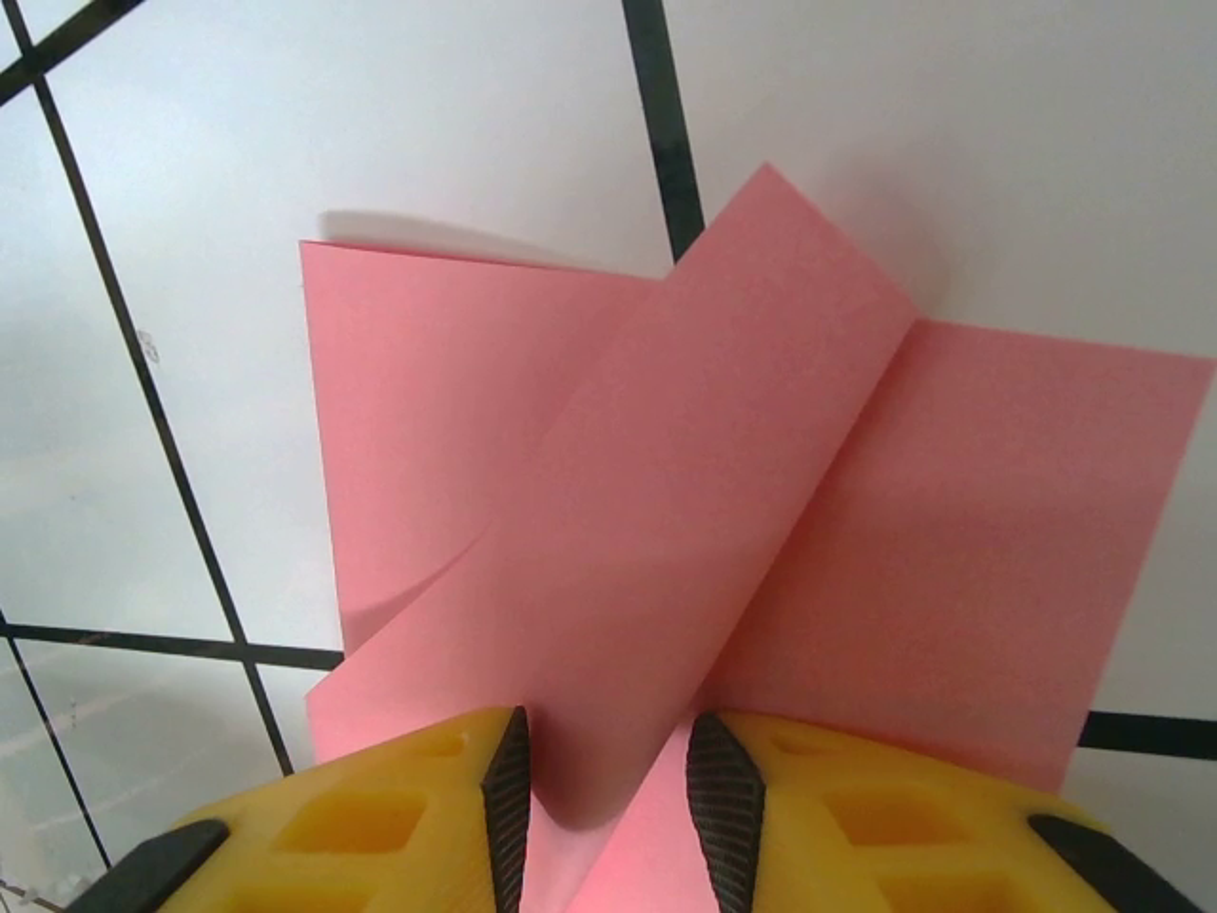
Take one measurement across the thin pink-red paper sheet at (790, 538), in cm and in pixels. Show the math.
Real span ≈ 9.9 cm
Edges: (336, 546), (1152, 533)
Span in the image = √((1152 - 336)² + (546 - 533)²) = 816 px
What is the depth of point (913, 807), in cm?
6.9
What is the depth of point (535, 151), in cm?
7.8
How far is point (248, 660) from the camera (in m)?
0.136
